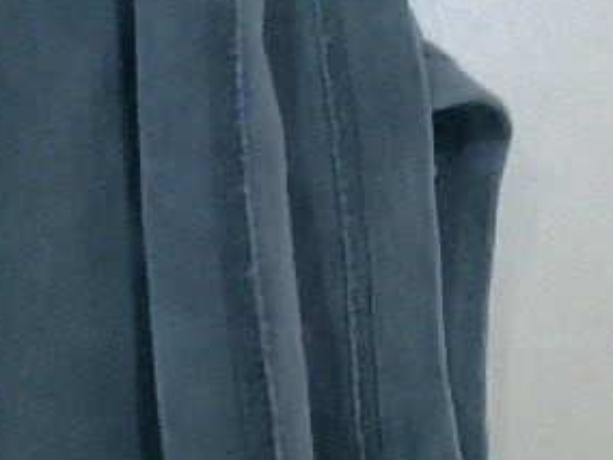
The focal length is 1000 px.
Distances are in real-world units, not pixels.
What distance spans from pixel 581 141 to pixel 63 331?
130 mm

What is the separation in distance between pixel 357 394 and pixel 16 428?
0.069 m

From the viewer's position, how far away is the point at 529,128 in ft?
0.788

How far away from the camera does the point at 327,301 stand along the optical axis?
0.208m

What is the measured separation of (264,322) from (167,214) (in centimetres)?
2.9

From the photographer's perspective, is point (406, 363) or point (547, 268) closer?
point (406, 363)

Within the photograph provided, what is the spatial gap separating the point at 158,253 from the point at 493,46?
0.326 feet

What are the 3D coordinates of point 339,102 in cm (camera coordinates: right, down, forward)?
(0.7, -2.7, 21.4)

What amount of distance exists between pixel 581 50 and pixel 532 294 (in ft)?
0.210

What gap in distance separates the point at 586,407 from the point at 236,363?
0.083 metres

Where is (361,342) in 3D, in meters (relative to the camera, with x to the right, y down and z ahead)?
(0.011, 0.024, 0.209)

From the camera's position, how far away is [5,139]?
19.8 cm

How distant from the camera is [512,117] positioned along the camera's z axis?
0.787 ft

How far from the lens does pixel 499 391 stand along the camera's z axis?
22.1 cm

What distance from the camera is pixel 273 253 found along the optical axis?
0.203m

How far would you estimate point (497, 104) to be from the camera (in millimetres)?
220

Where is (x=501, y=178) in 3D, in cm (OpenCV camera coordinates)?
(4.4, -1.2, 22.7)

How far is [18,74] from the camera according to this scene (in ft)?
0.666

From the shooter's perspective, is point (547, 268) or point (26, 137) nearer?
point (26, 137)

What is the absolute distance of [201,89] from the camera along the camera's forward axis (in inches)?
8.19
